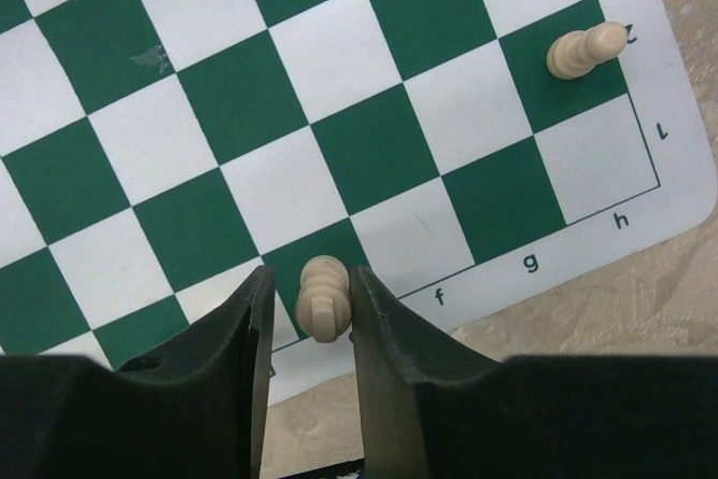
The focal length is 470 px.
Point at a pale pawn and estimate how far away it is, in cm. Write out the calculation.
Position in the image: (589, 47)
Edge pixels: (547, 63), (627, 37)
Size in the image = √((627 - 547)² + (63 - 37)²) = 84 px
Physical size ≈ 2.6 cm
Distance from the camera = focal length × physical size / size in the image = 470 × 2.6 / 84 = 14.5 cm
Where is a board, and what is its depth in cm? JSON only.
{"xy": [142, 128], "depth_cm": 17.1}
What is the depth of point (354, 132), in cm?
17.1
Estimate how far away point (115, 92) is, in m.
0.17
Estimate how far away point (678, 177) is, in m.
0.17
